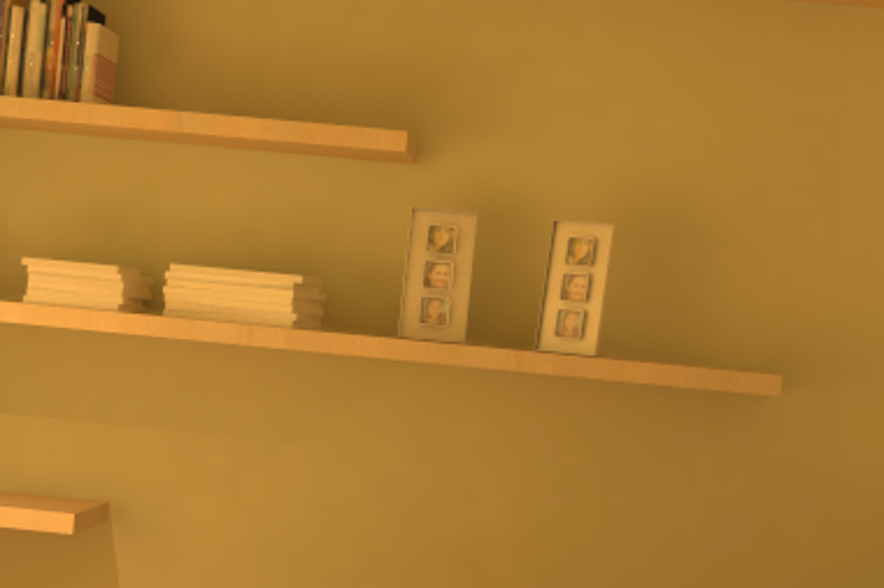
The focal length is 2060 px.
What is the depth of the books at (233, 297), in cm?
413.8
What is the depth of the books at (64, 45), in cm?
416.9
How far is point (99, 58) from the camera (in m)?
4.14
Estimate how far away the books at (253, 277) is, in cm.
414.4
